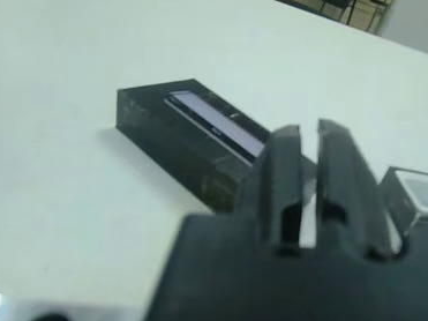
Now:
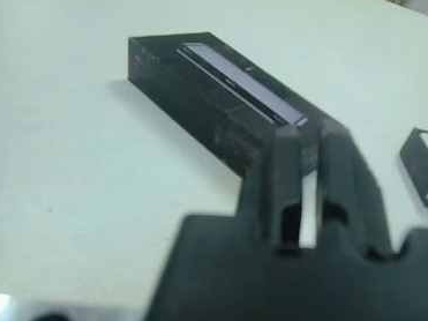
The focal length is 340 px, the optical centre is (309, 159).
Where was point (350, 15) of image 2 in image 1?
[328, 48]
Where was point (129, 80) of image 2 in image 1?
[118, 128]
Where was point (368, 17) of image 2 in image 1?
[345, 50]
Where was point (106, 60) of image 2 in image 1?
[94, 107]
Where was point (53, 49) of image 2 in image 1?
[41, 97]
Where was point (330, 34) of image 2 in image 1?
[310, 68]
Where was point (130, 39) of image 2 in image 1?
[119, 92]
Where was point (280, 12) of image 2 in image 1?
[262, 48]
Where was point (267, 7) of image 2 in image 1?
[248, 43]
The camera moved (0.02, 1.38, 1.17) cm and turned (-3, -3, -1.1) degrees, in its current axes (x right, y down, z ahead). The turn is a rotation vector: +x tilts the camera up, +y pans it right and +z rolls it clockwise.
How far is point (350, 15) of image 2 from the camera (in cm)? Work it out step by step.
Match in image 1: (328, 48)
Lens distortion: small
Corrected for the turn = (328, 48) rotated by (3, 3, 1.1) degrees = (349, 28)
Shift in y = 28 - 15 = 13 px
Pixels from centre = 28 - 159 = -131 px
Depth = (focal length * move down - pixels from centre * move ahead) / shift = (340 * 1.38 - (-131) * 1.17) / 13 = (469.2 - (-153.27)) / 13 = 622.47 / 13 = 47.9 cm
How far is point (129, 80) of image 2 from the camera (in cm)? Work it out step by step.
Match in image 1: (118, 128)
Lens distortion: small
Corrected for the turn = (118, 128) rotated by (3, 3, 1.1) degrees = (140, 108)
Shift in y = 108 - 80 = 28 px
Pixels from centre = 108 - 159 = -51 px
Depth = (focal length * move down - pixels from centre * move ahead) / shift = (340 * 1.38 - (-51) * 1.17) / 28 = (469.2 - (-59.67)) / 28 = 528.87 / 28 = 18.9 cm
